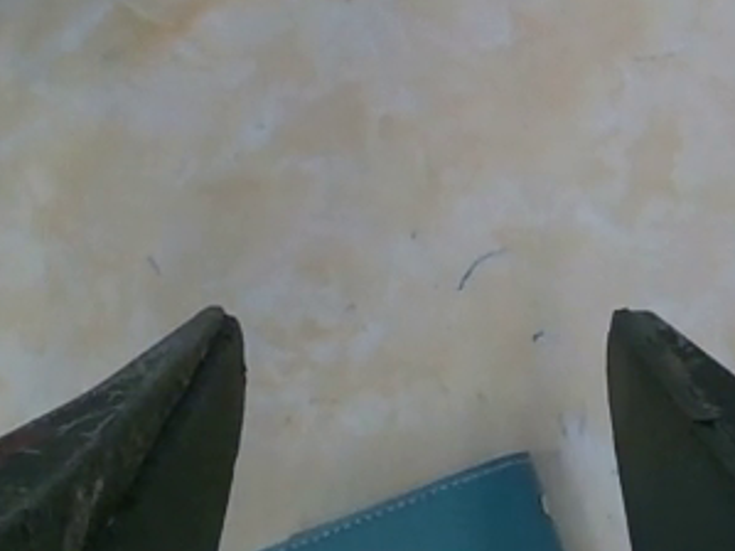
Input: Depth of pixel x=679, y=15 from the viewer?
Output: That's 32.6 centimetres.
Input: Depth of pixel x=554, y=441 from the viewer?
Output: That's 29.6 centimetres.
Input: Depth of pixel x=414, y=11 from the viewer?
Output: That's 35.1 centimetres.
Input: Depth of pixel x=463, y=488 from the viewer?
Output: That's 28.1 centimetres.
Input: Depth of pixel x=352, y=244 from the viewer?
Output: That's 32.9 centimetres.
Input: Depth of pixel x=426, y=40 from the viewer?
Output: That's 34.6 centimetres.
